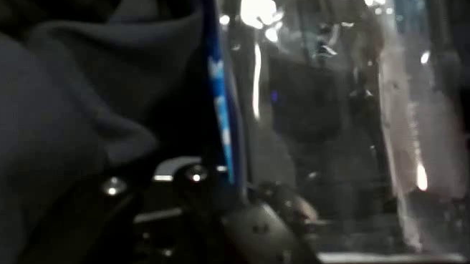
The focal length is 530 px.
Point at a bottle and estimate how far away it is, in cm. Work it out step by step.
Position in the image: (334, 58)
Edges: (210, 66), (446, 31)
Apparent size = √((446 - 210)² + (66 - 31)²) = 239 px
Physical size ≈ 5.6 cm
Depth = focal length × physical size / apparent size = 530 × 5.6 / 239 = 12.4 cm
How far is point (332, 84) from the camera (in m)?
0.126
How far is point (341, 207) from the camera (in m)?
0.123
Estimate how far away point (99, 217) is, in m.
0.099
